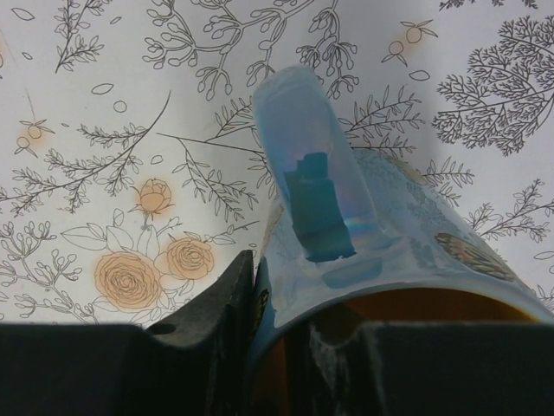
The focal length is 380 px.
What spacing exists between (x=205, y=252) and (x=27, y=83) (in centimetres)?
12.1

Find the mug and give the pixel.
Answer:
[409, 234]

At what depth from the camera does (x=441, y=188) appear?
19.1 centimetres

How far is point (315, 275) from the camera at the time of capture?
0.301ft

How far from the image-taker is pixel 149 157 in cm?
18.9

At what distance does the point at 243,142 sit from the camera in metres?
0.185

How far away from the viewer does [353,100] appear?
177 millimetres

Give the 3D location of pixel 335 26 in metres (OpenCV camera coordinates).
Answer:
(0.026, -0.080, 0.167)

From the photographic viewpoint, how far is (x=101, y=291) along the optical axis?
0.217m

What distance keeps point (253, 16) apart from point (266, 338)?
14.0cm

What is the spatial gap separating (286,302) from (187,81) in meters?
0.127

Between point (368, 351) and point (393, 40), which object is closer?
point (368, 351)

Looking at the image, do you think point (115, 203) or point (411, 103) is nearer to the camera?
point (411, 103)

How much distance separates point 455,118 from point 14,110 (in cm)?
21.5

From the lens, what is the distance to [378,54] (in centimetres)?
17.0

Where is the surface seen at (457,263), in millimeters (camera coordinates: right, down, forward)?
(42, 13, 88)

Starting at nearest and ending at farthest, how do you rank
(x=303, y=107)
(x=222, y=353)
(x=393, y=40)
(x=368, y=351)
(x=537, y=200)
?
(x=368, y=351), (x=222, y=353), (x=303, y=107), (x=393, y=40), (x=537, y=200)

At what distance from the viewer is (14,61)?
0.174 m
